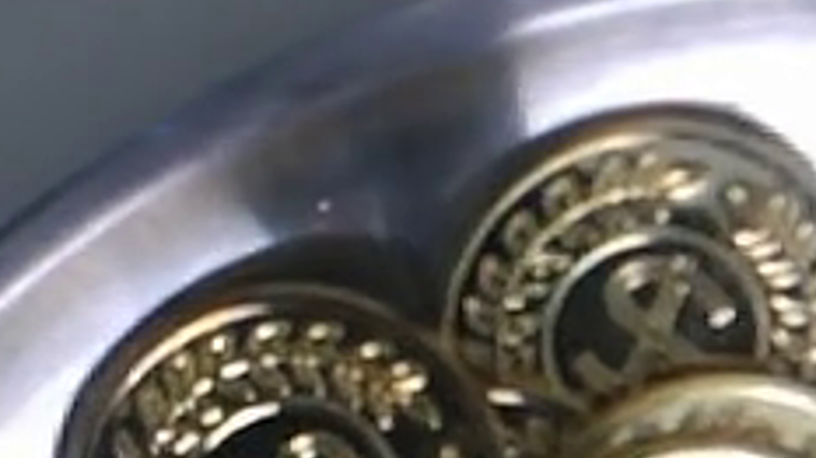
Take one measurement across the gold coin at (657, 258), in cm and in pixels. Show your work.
Real size ≈ 2.0 cm
Endpoints: (651, 109), (662, 371)
Apparent size = √((662 − 651)² + (371 − 109)²) = 262 px
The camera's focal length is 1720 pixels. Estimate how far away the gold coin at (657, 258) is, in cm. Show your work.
Depth = focal length × real size / apparent size = 1720 × 2.0 / 262 = 13.1 cm
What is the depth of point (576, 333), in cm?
13.3
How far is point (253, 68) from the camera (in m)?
0.133
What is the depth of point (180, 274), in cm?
13.1
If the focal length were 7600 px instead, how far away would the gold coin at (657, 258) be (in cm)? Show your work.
Depth = focal length × real size / apparent size = 7600 × 2.0 / 262 = 58.0 cm
